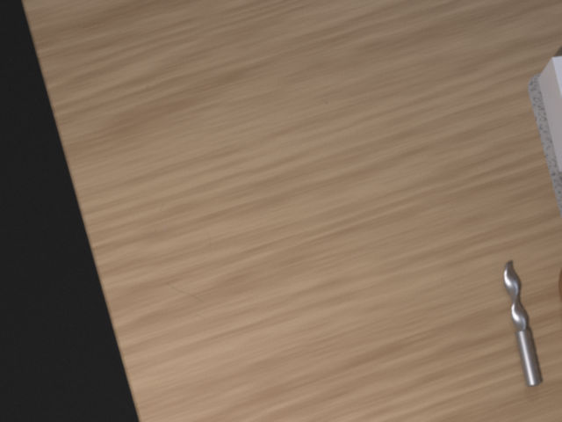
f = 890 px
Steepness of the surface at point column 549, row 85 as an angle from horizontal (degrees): 90
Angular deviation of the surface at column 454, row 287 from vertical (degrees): 90
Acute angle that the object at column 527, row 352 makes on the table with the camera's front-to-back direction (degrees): 9
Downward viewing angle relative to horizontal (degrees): 74
